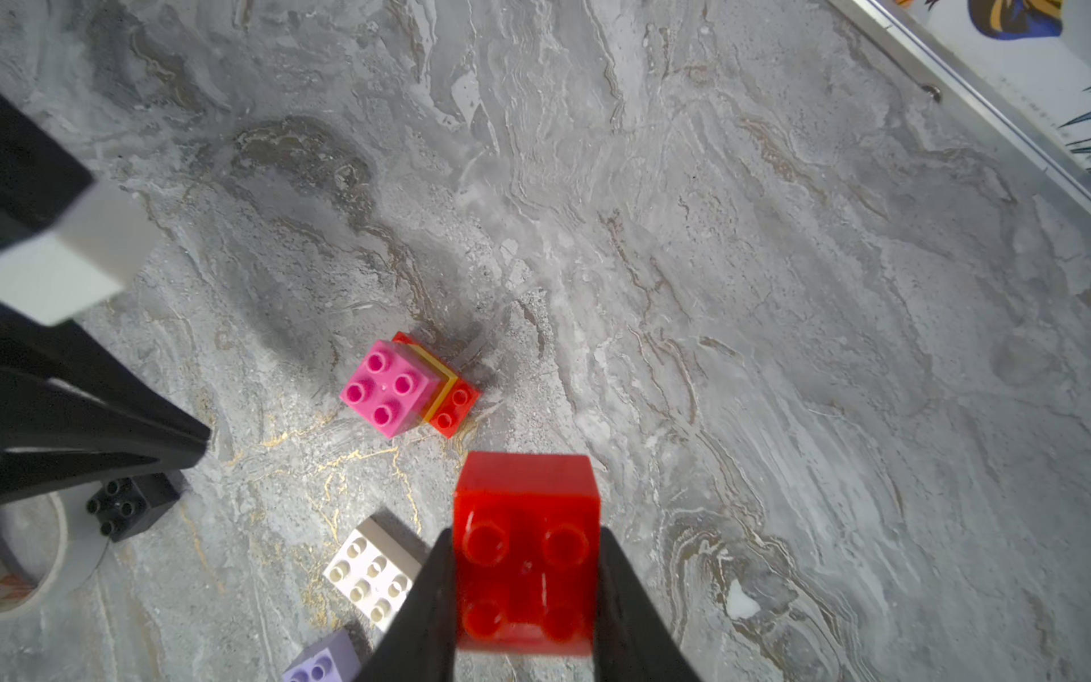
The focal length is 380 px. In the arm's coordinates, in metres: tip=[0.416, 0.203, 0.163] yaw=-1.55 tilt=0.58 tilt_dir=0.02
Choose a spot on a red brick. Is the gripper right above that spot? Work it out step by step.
Red brick: pixel (527, 555)
Going straight down, the gripper lands at: (531, 551)
Error right in the picture ≈ -0.001 m
Error up in the picture ≈ 0.005 m
Picture right, in the arm's axes = (cos(yaw), sin(yaw)) = (cos(-1.55), sin(-1.55)) = (0.021, -1.000)
Picture up, in the arm's axes = (-sin(yaw), cos(yaw)) = (1.000, 0.021)
Move = error right · picture right + error up · picture up = -0.001 · (0.021, -1.000) + 0.005 · (1.000, 0.021) = (0.005, 0.001) m
New position = tip + move = (0.416, 0.203) + (0.005, 0.001) = (0.421, 0.204) m
Length of the move = √(0.005² + 0.001²) = 0.005 m
Lined up (within 0.02 m)? 0.005 < 0.02, so yes
